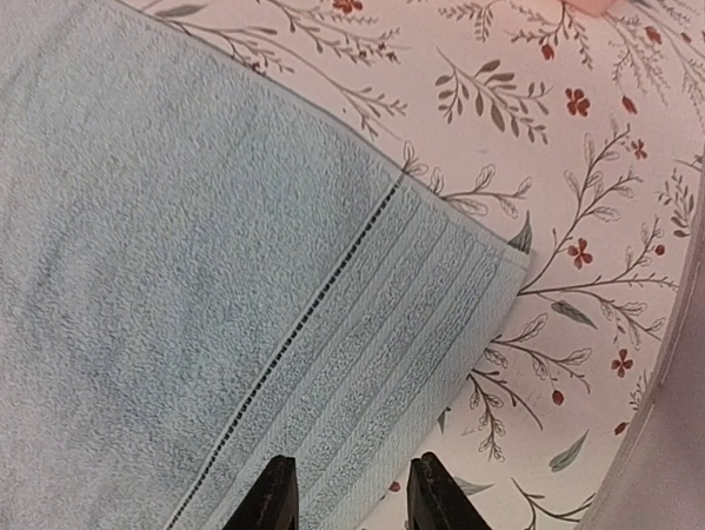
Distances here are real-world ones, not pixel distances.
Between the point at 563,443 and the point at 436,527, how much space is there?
5.20 inches

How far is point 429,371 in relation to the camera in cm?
16.3

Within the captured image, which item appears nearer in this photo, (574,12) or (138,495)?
(138,495)

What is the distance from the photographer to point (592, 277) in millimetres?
169

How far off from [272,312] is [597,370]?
15.6 cm

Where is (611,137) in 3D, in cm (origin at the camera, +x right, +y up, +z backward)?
(13.6, 6.7, -17.4)

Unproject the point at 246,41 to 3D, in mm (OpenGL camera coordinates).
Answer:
(-50, 106, -166)

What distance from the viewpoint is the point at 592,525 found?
16.3 cm

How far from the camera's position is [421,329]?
163 mm

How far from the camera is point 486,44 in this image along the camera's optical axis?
0.17 meters

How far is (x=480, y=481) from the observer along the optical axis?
6.35 inches

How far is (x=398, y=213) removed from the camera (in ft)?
0.54

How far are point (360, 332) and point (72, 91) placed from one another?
191 millimetres

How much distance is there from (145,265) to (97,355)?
0.162 feet

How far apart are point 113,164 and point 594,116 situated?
0.24 m

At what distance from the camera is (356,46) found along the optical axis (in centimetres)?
16.9

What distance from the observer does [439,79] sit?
17.0 centimetres

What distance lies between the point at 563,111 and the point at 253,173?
6.03 inches

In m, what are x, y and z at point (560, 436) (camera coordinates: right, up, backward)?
(0.101, -0.083, -0.164)
